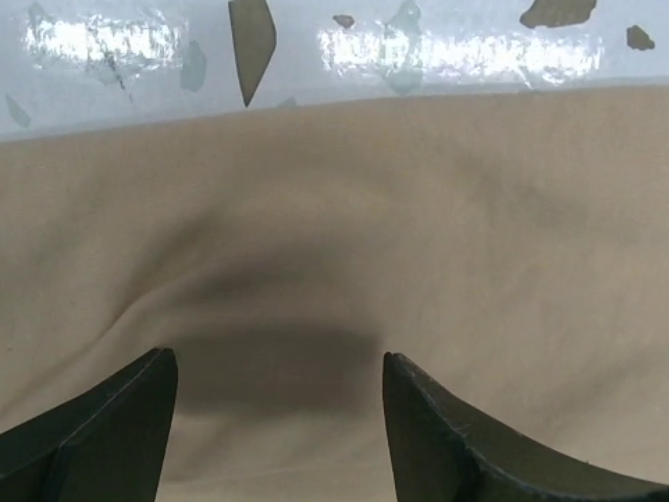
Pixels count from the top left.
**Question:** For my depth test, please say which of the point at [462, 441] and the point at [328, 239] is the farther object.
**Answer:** the point at [328, 239]

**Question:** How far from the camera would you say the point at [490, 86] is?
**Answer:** 146mm

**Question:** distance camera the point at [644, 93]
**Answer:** 151mm

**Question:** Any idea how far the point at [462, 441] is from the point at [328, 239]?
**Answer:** 78mm

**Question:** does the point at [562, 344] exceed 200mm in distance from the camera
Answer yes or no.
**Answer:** no

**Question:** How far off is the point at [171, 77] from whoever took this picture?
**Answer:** 136mm

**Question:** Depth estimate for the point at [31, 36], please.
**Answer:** 129mm

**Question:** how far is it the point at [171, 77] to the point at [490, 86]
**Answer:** 82mm

